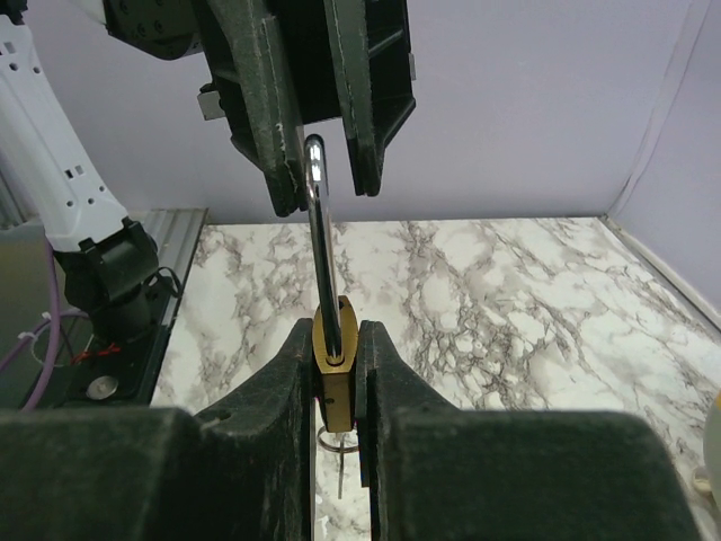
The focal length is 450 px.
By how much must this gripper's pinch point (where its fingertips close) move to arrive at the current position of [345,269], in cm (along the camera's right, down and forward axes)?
(-1.9, -2.2, 50.5)

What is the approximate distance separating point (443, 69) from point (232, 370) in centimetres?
51.7

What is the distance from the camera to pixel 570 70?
26.66 inches

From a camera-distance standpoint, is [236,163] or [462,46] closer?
[462,46]

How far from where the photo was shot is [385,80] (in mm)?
157

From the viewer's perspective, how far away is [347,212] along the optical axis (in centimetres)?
78.9

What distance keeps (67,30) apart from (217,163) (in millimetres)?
253

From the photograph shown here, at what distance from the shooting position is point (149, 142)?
27.01 inches

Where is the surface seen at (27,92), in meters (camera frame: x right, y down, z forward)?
(-0.276, -0.148, 0.361)

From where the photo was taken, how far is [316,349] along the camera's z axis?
0.117 meters

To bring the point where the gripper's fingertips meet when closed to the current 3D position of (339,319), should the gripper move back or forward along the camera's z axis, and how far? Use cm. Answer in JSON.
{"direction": "back", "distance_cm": 2.9}

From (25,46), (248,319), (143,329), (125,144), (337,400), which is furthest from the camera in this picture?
(125,144)

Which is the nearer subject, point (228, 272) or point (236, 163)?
point (228, 272)

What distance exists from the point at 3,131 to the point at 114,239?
0.410 feet

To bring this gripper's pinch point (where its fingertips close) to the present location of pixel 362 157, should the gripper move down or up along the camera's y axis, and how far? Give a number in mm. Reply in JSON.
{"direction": "up", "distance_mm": 42}

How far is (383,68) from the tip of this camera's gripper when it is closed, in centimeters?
9.2

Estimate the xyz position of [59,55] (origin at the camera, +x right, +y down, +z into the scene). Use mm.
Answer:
(-415, -296, 599)

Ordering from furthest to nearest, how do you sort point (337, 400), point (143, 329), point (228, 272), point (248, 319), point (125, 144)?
1. point (125, 144)
2. point (228, 272)
3. point (248, 319)
4. point (143, 329)
5. point (337, 400)

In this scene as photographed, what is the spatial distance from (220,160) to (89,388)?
1.303 feet

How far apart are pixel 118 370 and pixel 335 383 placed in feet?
1.504

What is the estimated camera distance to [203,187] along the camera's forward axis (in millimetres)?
742

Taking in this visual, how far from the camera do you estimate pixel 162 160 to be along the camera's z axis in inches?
27.82

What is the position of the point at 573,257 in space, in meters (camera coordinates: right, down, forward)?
(0.340, -0.024, 0.709)

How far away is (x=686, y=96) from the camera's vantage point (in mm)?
670

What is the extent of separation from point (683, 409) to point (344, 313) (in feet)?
1.740

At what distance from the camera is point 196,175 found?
727 millimetres

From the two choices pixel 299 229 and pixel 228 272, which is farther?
pixel 299 229
